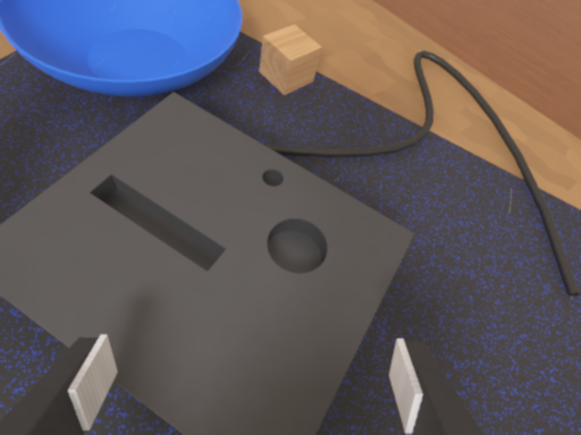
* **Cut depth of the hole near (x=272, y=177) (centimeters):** 0.8
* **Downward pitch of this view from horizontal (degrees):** 58
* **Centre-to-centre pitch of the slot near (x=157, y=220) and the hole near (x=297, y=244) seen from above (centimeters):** 6.8
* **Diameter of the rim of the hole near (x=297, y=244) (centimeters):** 3.0
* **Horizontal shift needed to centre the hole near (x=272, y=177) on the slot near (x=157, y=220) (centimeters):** 6.3
